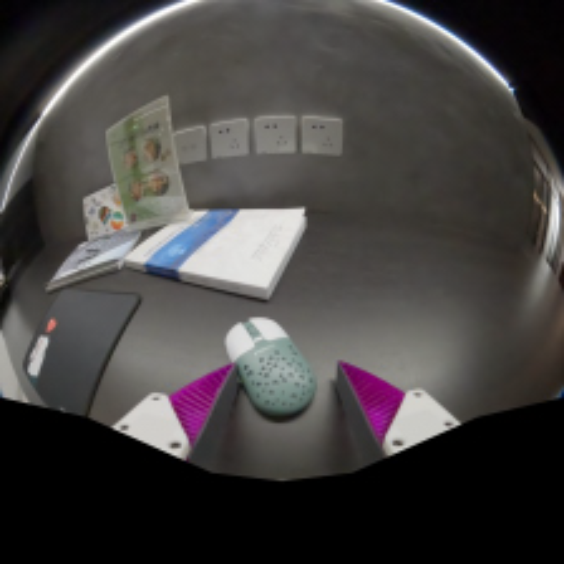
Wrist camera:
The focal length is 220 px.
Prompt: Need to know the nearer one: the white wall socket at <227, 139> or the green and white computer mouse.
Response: The green and white computer mouse.

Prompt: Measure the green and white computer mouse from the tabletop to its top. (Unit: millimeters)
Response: 41mm.

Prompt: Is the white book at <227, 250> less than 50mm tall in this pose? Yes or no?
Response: Yes.

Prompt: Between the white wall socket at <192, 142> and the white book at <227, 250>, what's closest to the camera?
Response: The white book.

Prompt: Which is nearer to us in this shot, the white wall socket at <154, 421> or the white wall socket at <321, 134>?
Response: The white wall socket at <154, 421>.

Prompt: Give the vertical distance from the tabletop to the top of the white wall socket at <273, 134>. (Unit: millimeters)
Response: 222mm.

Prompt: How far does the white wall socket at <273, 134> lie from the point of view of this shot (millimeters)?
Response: 398mm.

